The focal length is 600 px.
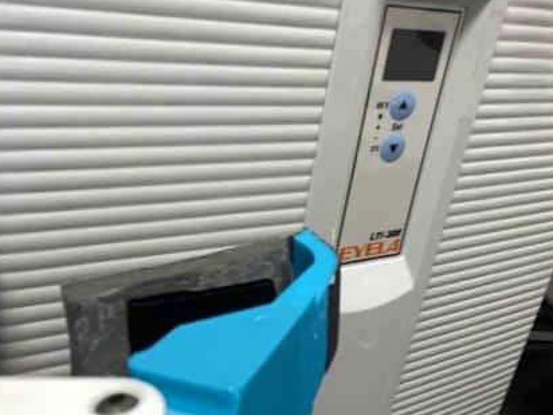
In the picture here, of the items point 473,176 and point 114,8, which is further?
point 473,176

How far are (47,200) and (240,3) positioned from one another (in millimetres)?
87

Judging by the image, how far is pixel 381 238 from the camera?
272mm

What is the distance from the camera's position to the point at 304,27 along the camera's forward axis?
7.94 inches

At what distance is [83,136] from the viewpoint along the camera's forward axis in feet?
0.613

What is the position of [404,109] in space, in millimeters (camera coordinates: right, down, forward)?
(52, -40, 242)

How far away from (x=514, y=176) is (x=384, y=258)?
0.261 feet

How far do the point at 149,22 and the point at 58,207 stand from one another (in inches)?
2.57

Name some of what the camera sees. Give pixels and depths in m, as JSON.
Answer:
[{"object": "ribbed door", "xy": [141, 81], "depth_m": 0.186}, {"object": "panel", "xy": [399, 129], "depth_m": 0.246}]

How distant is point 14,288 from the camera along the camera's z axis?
202 mm

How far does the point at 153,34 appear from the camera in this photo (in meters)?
0.181

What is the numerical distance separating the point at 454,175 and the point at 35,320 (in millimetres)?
181

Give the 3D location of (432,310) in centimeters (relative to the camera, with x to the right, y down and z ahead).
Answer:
(8.2, 5.4, 31.5)

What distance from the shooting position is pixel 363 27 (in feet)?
0.694

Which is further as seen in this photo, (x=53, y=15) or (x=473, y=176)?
(x=473, y=176)

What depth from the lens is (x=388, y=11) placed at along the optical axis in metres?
0.214

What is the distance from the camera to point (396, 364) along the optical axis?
31.8 centimetres

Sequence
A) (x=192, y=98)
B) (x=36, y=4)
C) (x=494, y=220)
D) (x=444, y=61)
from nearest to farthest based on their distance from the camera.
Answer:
(x=36, y=4) < (x=192, y=98) < (x=444, y=61) < (x=494, y=220)
